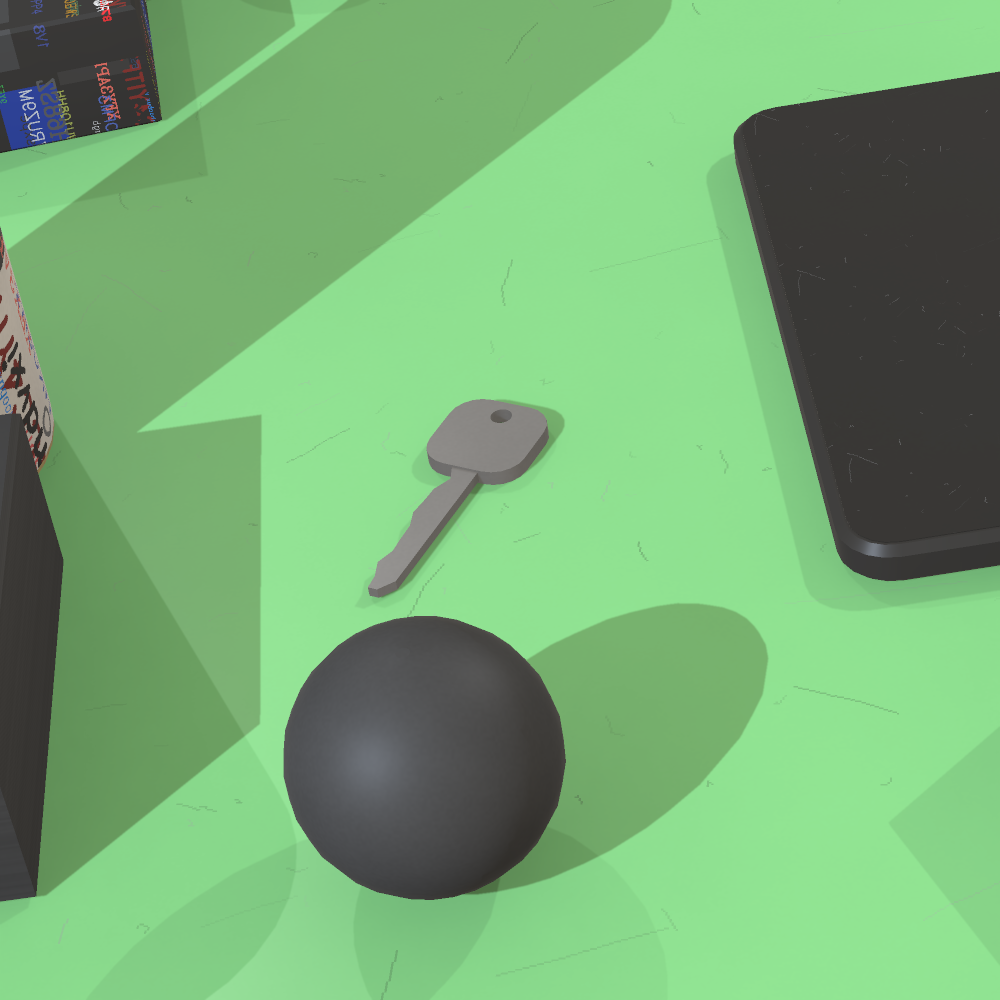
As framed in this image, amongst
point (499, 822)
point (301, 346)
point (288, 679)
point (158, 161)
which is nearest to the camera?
point (499, 822)

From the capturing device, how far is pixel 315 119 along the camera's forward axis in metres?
0.658

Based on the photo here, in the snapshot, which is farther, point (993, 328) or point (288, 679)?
point (993, 328)

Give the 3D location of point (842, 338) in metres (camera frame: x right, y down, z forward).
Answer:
(0.062, -0.029, 0.559)

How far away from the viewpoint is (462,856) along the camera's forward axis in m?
0.454

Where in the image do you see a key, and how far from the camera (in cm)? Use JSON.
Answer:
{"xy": [468, 463], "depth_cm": 55.4}

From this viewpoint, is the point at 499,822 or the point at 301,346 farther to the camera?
the point at 301,346

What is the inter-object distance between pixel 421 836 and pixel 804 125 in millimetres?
218

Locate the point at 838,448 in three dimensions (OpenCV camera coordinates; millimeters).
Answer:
(58, -9, 535)

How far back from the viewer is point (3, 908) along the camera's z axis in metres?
0.487

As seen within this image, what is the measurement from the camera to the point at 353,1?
2.280 feet

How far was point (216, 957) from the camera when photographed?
18.63 inches

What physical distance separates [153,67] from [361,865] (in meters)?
0.269

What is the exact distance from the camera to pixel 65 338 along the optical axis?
60.7 cm

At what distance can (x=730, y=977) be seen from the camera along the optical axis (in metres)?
0.456

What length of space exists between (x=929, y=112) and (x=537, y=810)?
0.212 m

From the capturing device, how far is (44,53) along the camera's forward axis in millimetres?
651

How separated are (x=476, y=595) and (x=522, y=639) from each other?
0.049ft
